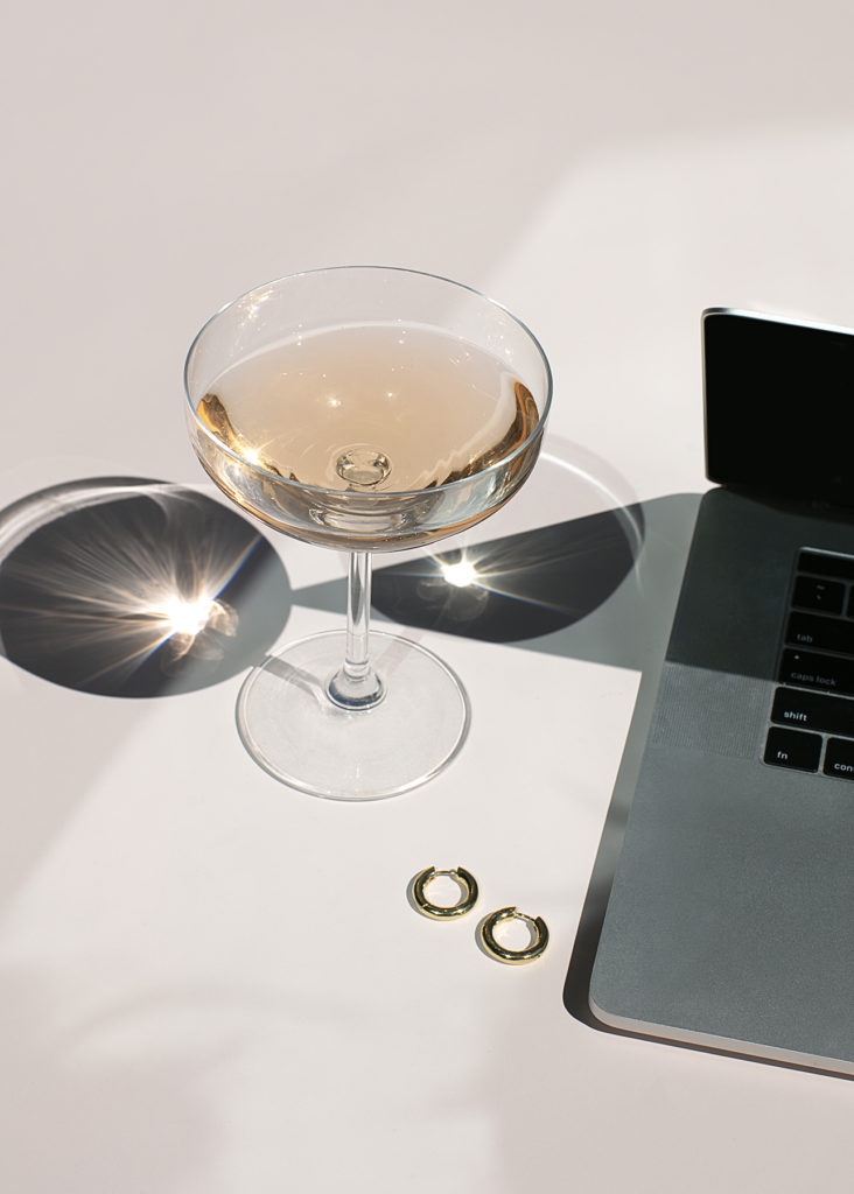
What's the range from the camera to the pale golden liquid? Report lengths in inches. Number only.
24.9

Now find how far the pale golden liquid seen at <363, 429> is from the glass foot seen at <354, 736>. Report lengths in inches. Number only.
3.7

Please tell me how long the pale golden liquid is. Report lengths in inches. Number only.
4.0

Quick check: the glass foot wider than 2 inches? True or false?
True.

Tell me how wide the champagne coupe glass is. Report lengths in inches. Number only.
3.6

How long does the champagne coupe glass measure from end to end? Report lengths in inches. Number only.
6.3

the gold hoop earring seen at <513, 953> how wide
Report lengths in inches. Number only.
0.7

